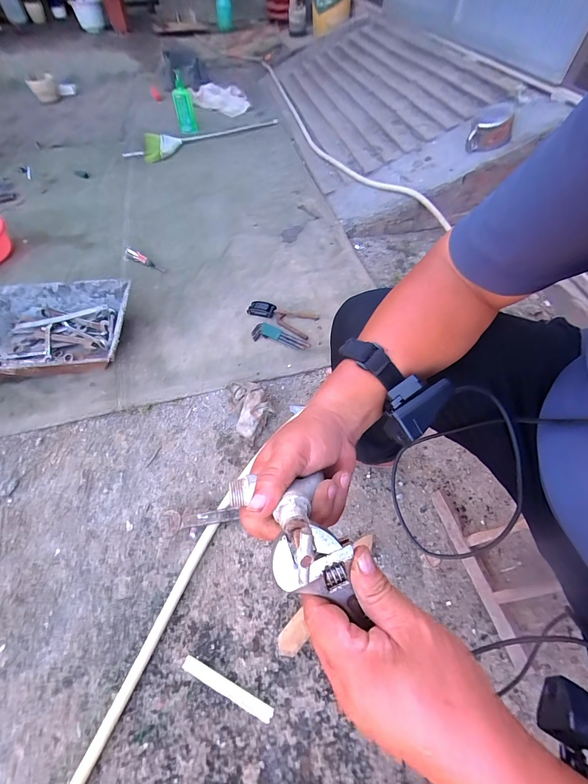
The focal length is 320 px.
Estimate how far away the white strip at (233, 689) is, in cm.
57.5
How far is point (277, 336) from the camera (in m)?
0.986
